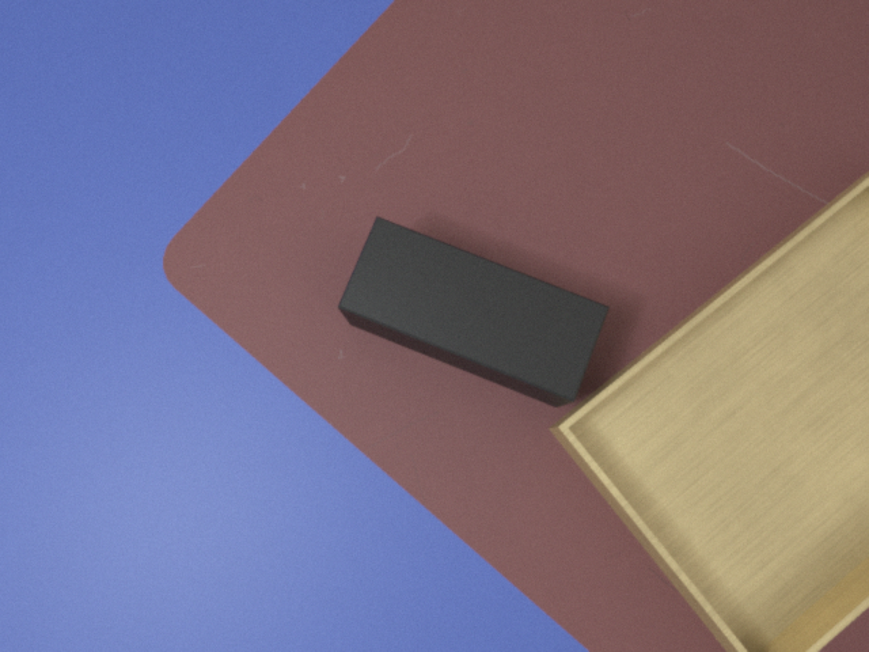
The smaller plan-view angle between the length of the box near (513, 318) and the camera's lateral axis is 22°.
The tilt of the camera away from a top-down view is 9°.
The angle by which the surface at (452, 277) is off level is 0°.
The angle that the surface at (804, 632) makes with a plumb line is 0°.
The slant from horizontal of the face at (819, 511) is 0°.
